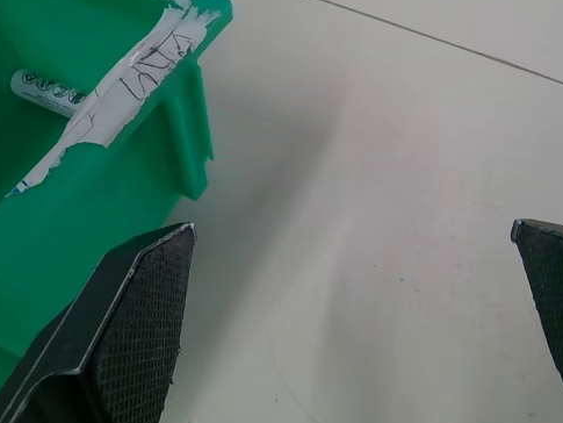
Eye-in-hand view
Could you estimate how far the surface at <376, 293> is from the camera? -> 17.4 centimetres
Depth estimate for the surface at <112, 363>, please. -> 6.2 centimetres
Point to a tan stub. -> This photo doesn't show any tan stub.
Compute the norm of the vector from the battery at pixel <48, 92> to the surface at <109, 364>. -> 17.3 centimetres
